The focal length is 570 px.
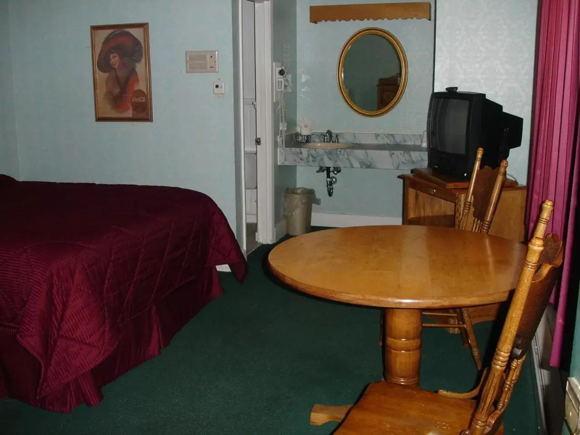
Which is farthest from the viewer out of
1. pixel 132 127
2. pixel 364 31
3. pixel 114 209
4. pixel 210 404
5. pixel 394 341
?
pixel 364 31

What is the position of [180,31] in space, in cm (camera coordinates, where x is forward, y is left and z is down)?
(396, 76, -130)

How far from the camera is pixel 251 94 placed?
4910mm

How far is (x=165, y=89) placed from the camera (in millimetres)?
4102

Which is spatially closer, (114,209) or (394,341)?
(394,341)

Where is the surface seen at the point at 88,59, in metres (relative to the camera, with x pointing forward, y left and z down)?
(4.19, 1.48, -1.16)

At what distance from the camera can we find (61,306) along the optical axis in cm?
213

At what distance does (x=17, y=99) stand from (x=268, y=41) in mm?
1990

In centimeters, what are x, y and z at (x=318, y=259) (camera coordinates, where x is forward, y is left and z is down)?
(193, -10, 14)

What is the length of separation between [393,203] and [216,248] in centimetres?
243

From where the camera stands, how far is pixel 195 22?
3922 millimetres

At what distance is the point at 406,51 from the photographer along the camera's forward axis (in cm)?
499

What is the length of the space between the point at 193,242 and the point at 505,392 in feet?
6.72

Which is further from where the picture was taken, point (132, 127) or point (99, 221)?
point (132, 127)

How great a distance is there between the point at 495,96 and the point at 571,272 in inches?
73.8

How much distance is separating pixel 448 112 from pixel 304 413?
206 cm

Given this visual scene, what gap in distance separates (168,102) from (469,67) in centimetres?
208

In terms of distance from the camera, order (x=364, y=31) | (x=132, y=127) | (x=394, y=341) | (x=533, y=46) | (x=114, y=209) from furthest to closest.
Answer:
(x=364, y=31)
(x=132, y=127)
(x=533, y=46)
(x=114, y=209)
(x=394, y=341)

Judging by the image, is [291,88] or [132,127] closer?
[132,127]

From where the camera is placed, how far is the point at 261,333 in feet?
10.2

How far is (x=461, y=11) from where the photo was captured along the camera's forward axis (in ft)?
11.6

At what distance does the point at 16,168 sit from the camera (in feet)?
14.7

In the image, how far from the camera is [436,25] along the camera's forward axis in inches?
142
